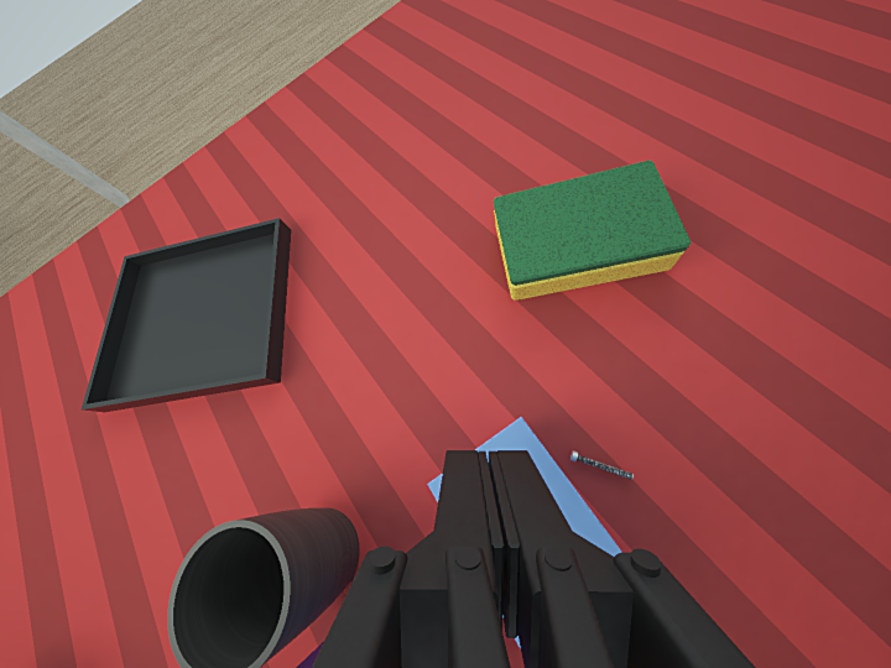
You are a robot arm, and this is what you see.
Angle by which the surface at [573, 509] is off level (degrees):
0
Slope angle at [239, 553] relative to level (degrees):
88
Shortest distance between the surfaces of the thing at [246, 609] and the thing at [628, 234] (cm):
14.1
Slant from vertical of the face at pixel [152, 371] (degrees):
90
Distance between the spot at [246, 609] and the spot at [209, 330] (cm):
16.3
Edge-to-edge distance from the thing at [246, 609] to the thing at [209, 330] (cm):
7.4
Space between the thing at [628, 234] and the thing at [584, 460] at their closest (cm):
8.2
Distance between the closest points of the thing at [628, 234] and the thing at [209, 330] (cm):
14.3
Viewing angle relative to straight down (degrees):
23
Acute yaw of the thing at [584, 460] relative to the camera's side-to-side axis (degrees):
20
